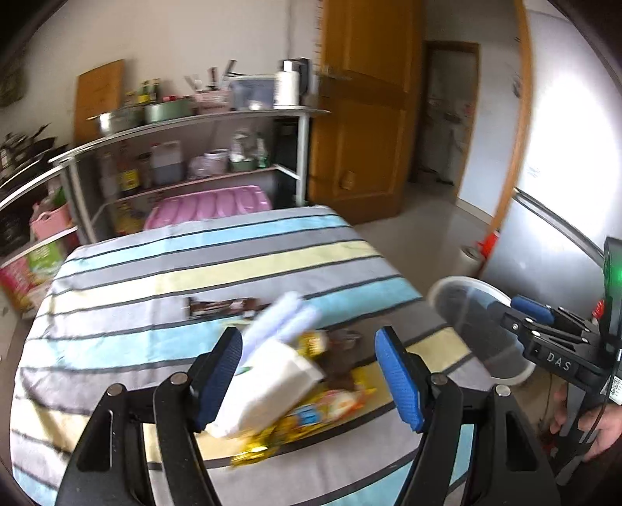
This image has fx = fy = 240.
### the pink plastic lid at [210, 207] or the white paper bag at [272, 384] nearer to camera
white paper bag

### Can you see whether point [343, 307] or the yellow snack wrapper at [311, 421] is farther from the camera?
point [343, 307]

### What is the depth separation between the white tissue wad at [284, 315] and the brown candy wrapper at [221, 307], the farther of the two, in meters? Digits only.
0.040

### How far away from the viewer does point [365, 188] sit, in meters? Digits only.
1.416

### How far is the pink plastic lid at [210, 207] located from the yellow snack wrapper at [311, 421], in meters? Digits only.
0.959

### what depth is point [432, 327] at
Measure in meters. Digits only.
0.247

### Given point [114, 369] and point [422, 97], return the one farther from the camera.
point [422, 97]

### What depth would a depth sensor at the camera report for point [211, 375], in meters? Digits only.
0.075

